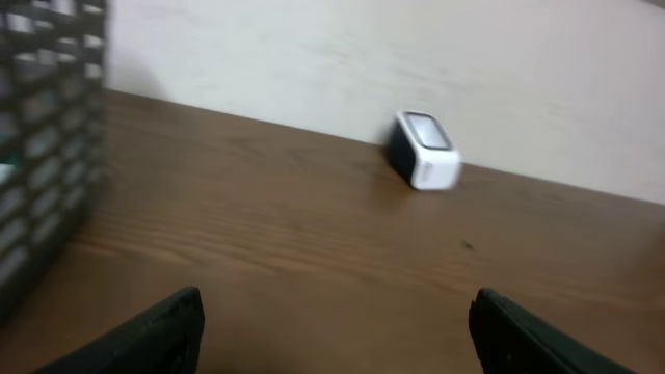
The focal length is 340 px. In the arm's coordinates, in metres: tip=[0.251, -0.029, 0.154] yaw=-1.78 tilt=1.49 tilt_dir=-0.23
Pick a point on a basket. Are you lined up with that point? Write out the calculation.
Basket: pixel (52, 29)
Going straight down, the gripper lands: below the image
Error right in the image ≈ -0.162 m
Error up in the image ≈ 0.131 m
Image right, in the arm's axes = (cos(yaw), sin(yaw)) = (cos(-1.78), sin(-1.78)) = (-0.208, -0.978)
Image up, in the arm's axes = (-sin(yaw), cos(yaw)) = (0.978, -0.208)
Move = error right × image right + error up × image up = -0.162 × (-0.208, -0.978) + 0.131 × (0.978, -0.208) = (0.162, 0.131) m
Target = tip + move = (0.251, -0.029) + (0.162, 0.131) = (0.413, 0.102) m
Length of the move = √(0.162² + 0.131²) = 0.208 m
Lined up (within 0.02 m)? 0.208 ≥ 0.02, so no
